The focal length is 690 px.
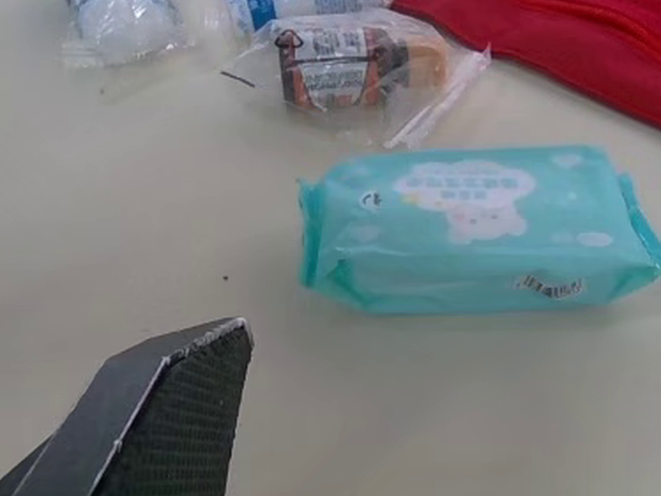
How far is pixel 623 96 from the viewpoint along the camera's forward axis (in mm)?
262

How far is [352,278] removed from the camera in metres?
0.19

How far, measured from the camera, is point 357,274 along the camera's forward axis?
0.612ft

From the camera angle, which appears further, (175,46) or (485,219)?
(175,46)

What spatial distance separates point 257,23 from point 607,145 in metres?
0.15

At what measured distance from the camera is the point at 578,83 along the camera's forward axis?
10.60 inches

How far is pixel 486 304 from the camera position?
191mm

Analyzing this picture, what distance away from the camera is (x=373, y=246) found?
0.19m

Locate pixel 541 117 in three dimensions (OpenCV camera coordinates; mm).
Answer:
(82, -51, 262)

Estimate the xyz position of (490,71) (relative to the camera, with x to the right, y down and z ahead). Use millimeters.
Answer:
(66, -73, 283)

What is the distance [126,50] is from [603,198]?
19.9 cm

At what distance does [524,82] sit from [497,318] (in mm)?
123

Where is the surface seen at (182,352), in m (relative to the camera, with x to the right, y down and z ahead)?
(-0.017, 0.012, 0.082)

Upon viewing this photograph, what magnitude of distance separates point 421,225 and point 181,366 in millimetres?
120

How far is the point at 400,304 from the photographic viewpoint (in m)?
0.19

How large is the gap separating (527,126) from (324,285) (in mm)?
117

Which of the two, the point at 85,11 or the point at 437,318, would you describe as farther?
the point at 85,11

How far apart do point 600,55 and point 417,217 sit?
0.453ft

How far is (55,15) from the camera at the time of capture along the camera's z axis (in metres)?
0.33

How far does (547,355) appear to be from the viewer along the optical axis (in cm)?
18.6
